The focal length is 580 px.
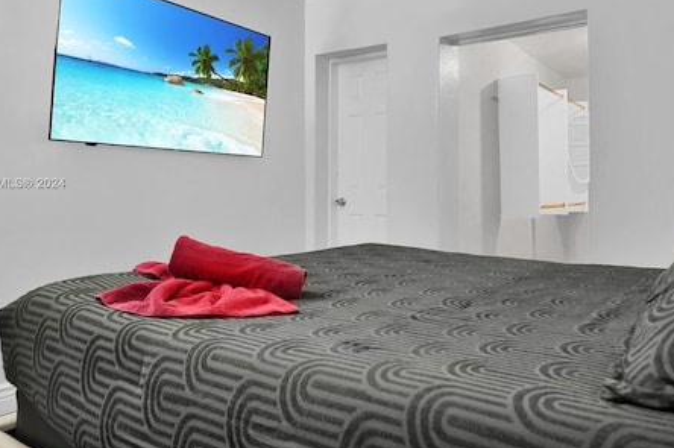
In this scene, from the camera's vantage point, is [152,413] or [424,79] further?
[424,79]

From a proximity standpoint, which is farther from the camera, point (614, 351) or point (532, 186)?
point (532, 186)

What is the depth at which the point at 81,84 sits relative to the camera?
2.94m

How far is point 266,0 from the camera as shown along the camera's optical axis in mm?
4068

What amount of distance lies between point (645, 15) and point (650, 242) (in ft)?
4.05

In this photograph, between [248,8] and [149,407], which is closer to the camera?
[149,407]

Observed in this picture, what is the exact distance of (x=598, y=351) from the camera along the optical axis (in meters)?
1.02

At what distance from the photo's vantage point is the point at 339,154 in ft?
15.1

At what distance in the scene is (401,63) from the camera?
3.99m

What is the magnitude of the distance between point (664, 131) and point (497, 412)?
2831 mm

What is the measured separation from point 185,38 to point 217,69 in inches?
11.2

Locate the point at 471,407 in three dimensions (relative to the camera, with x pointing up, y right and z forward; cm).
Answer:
(-25, 18, 81)

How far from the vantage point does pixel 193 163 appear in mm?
3591

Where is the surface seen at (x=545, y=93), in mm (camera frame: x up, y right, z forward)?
(1159, 1851, 5028)

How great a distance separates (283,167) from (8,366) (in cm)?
283

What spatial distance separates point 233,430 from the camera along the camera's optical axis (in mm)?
1011

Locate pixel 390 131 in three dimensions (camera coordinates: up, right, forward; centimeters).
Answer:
(66, 38, 408)

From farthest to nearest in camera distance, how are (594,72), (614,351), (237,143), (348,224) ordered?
(348,224) > (237,143) > (594,72) > (614,351)

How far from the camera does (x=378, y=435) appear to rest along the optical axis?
33.7 inches

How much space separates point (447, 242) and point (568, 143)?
251 centimetres

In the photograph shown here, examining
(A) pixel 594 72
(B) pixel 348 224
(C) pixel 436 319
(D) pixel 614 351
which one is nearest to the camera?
(D) pixel 614 351

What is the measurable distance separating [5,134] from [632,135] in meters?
3.20

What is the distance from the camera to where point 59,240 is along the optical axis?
9.75 feet
